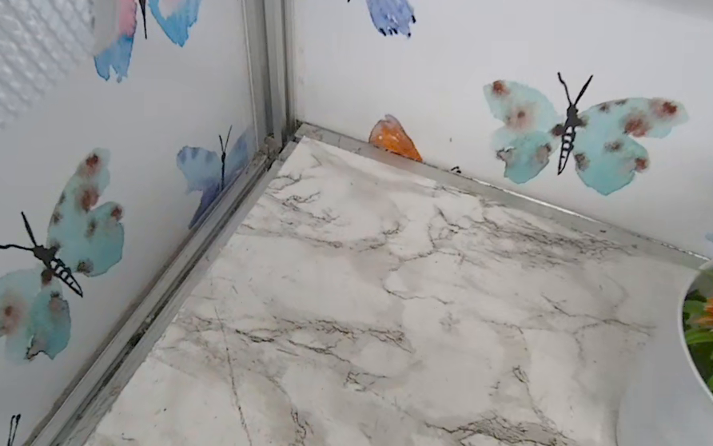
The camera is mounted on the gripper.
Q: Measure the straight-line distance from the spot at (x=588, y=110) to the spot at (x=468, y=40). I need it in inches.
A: That's roughly 4.4 in.
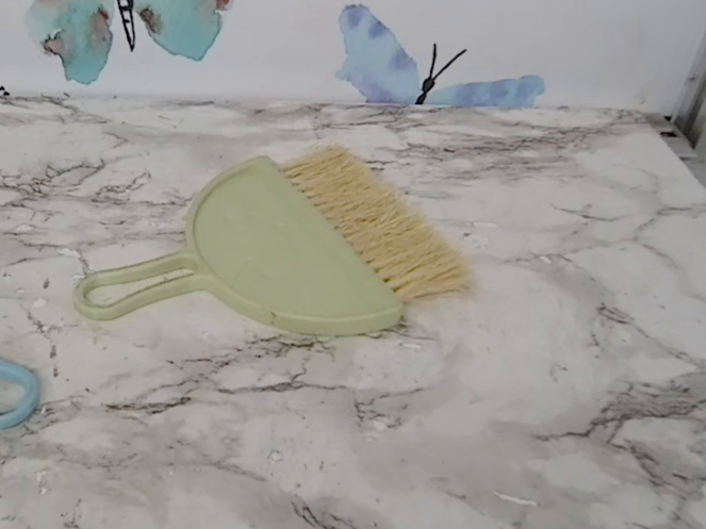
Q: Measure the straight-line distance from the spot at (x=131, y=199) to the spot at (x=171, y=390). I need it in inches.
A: That's roughly 4.8 in.
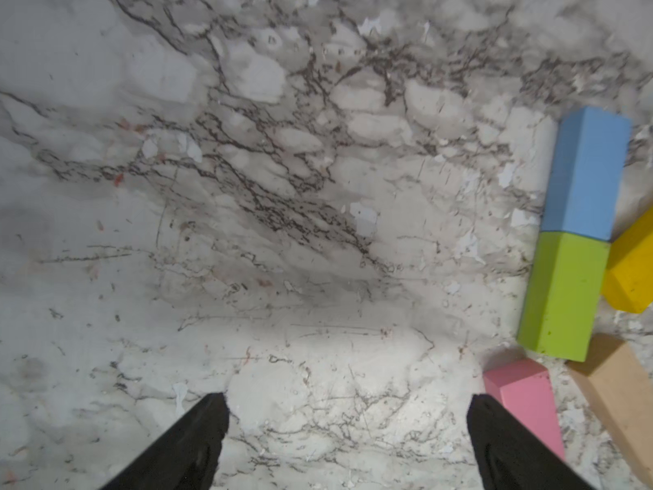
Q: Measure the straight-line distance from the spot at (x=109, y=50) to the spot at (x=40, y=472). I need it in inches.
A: That's roughly 7.5 in.
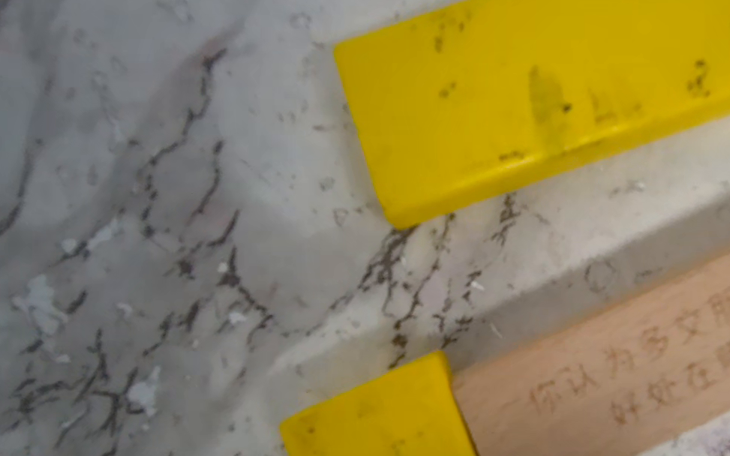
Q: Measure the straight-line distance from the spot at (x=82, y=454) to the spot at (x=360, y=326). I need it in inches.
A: That's roughly 2.4 in.
